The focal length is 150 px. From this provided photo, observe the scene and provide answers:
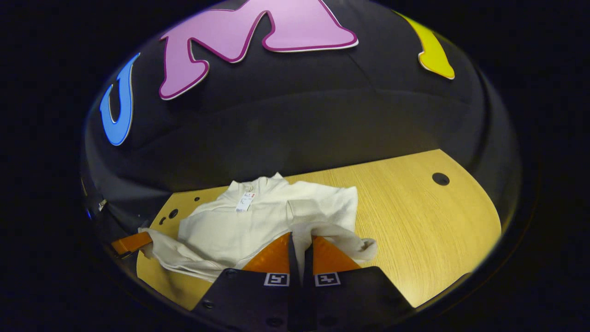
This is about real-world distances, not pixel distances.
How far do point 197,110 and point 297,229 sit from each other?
290mm

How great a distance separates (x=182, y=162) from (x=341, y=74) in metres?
0.46

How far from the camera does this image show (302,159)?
1.216 feet

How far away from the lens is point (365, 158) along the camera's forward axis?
0.38 metres

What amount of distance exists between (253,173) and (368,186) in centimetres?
31.0

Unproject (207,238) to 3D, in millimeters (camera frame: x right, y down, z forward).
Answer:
(-204, 178, 262)

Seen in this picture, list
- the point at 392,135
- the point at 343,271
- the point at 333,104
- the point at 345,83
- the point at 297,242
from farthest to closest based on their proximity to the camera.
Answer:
1. the point at 392,135
2. the point at 333,104
3. the point at 345,83
4. the point at 297,242
5. the point at 343,271

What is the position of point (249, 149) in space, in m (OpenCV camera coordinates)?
(-0.107, -0.054, 0.326)

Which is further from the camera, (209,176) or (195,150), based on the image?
(209,176)

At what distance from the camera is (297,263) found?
8.2 centimetres

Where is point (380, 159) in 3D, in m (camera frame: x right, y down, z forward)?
(0.253, -0.034, 0.388)

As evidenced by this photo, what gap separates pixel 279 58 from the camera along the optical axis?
0.549 ft

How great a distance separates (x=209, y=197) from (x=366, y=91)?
1.776 ft

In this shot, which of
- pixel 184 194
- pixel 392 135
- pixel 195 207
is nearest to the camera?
pixel 392 135

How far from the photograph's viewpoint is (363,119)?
0.28 meters

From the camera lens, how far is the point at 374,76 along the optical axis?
7.64 inches

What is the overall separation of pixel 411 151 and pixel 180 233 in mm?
726

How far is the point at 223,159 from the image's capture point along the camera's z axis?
13.66 inches

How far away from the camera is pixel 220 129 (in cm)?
26.9

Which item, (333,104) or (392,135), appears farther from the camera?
(392,135)

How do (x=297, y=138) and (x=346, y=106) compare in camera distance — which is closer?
(x=346, y=106)

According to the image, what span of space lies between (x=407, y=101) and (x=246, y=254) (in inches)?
19.68

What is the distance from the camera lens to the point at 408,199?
10.14 inches
